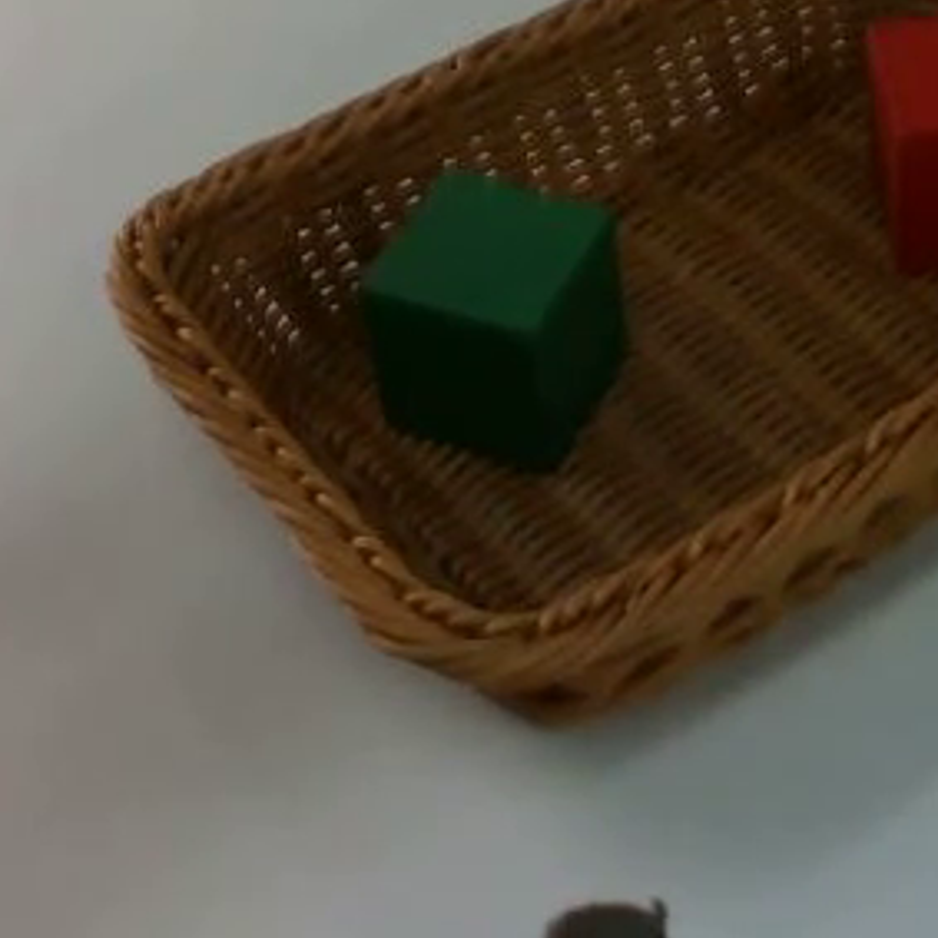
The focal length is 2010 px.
A slot cut to match the width of the wicker basket at (810, 399) is used for the green cube at (495, 293). Is the slot too narrow or too wide for it?
too wide
If the green cube at (495, 293) were laid flat and centered on top of the wicker basket at (810, 399), would it overhang the edges?
no
